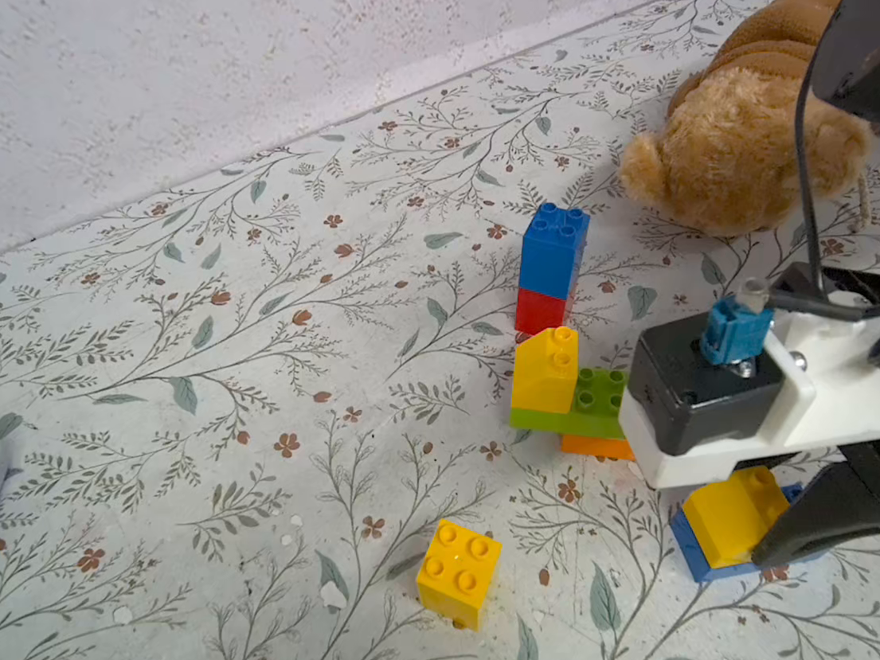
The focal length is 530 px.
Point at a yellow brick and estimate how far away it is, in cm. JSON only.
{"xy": [459, 564], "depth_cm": 24.7}
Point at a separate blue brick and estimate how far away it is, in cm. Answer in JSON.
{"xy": [560, 226], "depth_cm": 31.5}
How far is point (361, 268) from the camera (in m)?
0.424
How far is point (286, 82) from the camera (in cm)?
53.4
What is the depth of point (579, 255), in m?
0.322
